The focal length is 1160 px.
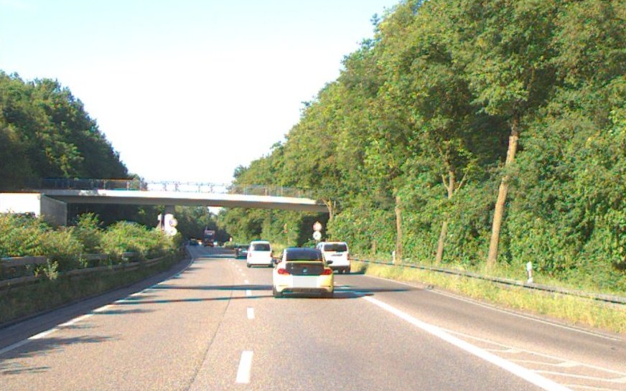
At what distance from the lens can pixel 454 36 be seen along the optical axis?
52479 millimetres

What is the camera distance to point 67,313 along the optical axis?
25465 millimetres

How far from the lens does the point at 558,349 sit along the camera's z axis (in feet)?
62.5

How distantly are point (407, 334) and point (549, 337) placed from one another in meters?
3.08

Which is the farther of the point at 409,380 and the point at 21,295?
the point at 21,295

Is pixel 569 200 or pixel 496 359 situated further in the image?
pixel 569 200

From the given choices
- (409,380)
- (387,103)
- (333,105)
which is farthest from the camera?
(333,105)

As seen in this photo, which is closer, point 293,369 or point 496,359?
point 293,369

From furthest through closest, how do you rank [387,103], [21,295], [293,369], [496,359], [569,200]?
[387,103], [569,200], [21,295], [496,359], [293,369]

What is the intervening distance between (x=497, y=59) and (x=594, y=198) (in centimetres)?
1136

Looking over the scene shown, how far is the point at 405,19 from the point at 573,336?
84.8 feet

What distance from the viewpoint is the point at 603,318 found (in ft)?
83.8

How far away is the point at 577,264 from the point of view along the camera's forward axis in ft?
121

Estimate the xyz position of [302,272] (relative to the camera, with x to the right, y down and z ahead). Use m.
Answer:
(-0.30, 2.12, 33.69)

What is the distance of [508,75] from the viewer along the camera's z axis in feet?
133

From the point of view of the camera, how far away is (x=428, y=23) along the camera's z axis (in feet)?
149

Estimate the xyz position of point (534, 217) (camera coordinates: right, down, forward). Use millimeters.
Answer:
(8235, 793, 42894)

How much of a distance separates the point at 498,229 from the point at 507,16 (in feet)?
36.0

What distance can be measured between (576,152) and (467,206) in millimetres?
16460

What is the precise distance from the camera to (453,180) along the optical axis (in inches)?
2395

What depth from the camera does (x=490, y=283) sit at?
36.0 meters

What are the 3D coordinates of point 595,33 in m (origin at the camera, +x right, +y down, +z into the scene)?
(7.47, -4.09, 30.65)

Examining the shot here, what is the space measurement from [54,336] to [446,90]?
36102 millimetres
